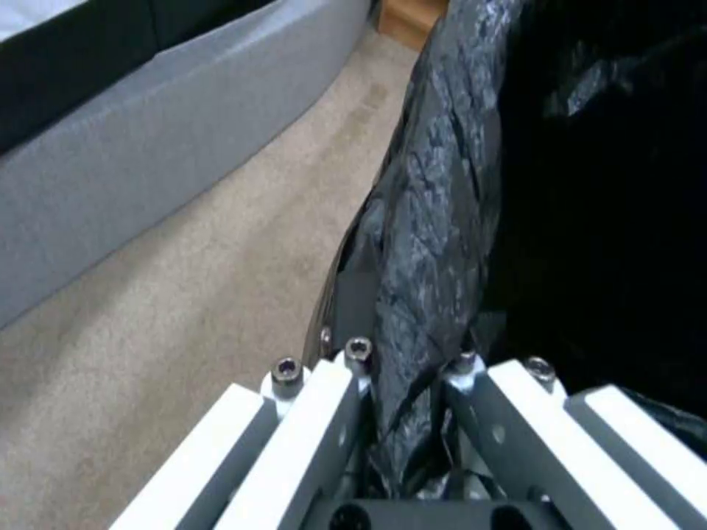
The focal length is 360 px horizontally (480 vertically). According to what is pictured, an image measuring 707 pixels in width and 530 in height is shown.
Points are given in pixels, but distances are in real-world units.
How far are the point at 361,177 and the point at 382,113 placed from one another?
0.615ft

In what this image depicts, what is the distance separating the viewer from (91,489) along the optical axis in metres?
0.389

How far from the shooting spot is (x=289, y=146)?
0.727m

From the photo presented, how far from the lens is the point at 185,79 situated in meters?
0.497

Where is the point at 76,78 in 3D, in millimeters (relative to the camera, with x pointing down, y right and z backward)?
(-151, -304, -390)

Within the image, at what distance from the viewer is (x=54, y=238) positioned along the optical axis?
0.444 m

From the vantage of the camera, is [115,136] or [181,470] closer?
[181,470]

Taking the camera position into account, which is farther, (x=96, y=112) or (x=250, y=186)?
(x=250, y=186)

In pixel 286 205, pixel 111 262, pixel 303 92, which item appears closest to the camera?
pixel 111 262

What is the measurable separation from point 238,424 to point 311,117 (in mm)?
764

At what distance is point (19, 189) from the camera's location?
385 mm

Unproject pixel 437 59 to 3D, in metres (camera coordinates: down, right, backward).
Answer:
(-0.049, 0.027, -0.116)

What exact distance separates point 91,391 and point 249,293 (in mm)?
214

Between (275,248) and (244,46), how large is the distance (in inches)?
9.56

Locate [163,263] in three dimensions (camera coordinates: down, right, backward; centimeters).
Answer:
(0.2, -28.9, -54.2)

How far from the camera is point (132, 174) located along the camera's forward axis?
49.4 cm

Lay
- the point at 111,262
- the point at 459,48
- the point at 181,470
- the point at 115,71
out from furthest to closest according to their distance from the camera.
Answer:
1. the point at 111,262
2. the point at 115,71
3. the point at 459,48
4. the point at 181,470

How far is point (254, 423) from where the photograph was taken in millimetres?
76

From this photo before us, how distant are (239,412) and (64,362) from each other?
0.507 m

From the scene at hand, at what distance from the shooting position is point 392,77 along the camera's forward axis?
93.1 cm

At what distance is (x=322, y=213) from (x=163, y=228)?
262 millimetres

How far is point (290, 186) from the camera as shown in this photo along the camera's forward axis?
2.207ft
